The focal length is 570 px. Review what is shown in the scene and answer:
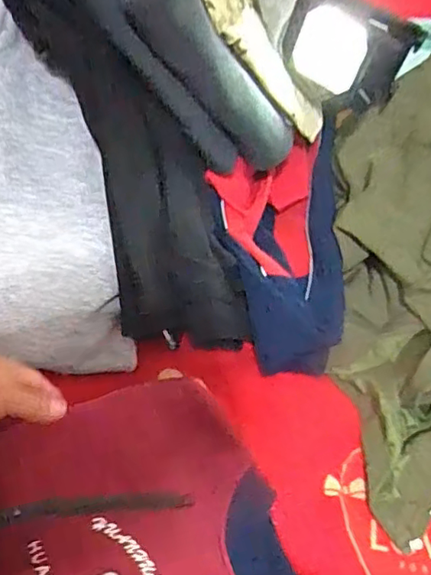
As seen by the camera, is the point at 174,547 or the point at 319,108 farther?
the point at 319,108

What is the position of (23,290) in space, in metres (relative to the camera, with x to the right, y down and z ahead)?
(-0.192, 0.004, 0.554)

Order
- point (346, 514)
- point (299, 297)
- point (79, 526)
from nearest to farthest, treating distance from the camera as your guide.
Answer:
point (79, 526)
point (346, 514)
point (299, 297)

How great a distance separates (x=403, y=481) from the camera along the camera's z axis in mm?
580

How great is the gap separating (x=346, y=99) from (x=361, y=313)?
216 mm

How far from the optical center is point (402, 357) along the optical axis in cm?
63.6

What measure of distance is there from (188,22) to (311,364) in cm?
34.5

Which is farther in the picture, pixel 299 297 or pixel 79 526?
pixel 299 297

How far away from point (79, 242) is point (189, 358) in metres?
0.17

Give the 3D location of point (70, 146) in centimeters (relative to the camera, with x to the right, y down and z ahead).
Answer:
(-15.1, -13.9, 60.1)

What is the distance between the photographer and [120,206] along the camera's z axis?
575mm

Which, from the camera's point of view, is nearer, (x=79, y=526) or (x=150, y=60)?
(x=79, y=526)

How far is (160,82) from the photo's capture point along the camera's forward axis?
22.88 inches

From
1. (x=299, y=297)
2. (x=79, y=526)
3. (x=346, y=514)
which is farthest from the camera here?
(x=299, y=297)

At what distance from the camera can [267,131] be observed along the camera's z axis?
622mm

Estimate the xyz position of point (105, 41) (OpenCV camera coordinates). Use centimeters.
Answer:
(-10.8, -22.4, 57.8)

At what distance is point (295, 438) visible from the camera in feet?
1.98

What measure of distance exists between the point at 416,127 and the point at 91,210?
0.33 meters

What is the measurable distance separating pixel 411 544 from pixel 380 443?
10.1 cm

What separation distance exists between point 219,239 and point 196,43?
178 mm

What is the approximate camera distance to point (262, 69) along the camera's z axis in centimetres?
62.4

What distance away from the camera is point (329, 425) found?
61.6cm

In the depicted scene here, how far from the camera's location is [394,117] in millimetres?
649
